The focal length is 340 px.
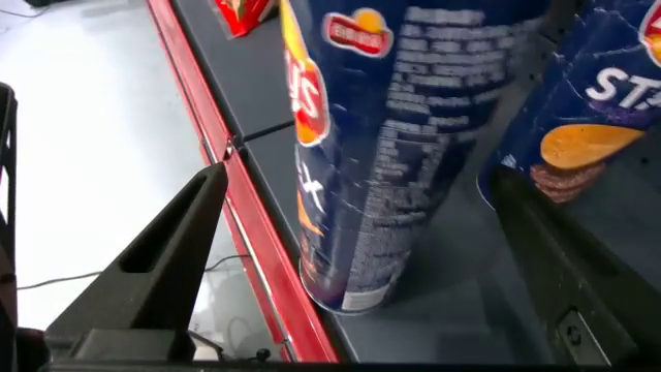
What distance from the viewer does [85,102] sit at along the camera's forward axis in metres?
1.646

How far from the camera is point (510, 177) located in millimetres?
109

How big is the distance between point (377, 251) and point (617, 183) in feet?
0.855

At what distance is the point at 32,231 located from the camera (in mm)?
1251

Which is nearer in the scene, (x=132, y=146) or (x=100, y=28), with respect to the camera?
(x=132, y=146)

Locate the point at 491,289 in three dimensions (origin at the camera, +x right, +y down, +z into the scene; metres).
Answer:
(0.110, 0.070, 0.225)

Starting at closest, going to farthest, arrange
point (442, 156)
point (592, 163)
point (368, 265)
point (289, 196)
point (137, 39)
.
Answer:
point (442, 156), point (368, 265), point (592, 163), point (289, 196), point (137, 39)

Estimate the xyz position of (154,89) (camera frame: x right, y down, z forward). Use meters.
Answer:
(-0.866, -0.481, 1.675)

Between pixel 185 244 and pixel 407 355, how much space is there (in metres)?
0.165

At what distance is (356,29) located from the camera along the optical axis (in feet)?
0.220

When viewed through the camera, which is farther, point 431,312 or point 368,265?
point 431,312

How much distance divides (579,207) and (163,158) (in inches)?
57.67

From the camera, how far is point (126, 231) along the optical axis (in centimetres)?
123.7

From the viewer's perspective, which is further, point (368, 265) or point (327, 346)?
point (327, 346)

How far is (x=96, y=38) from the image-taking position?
1.956 metres

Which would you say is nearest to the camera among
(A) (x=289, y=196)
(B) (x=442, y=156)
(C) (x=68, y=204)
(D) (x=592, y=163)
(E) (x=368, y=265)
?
(B) (x=442, y=156)

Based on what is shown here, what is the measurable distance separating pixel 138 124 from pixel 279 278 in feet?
5.167

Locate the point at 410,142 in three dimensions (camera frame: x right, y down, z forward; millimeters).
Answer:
(22, -11, 88)

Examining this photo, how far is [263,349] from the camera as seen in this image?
3.402 ft

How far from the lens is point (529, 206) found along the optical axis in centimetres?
9.7

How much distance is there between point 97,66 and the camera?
5.919ft

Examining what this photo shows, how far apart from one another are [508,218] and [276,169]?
0.209 metres

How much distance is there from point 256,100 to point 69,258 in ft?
4.086
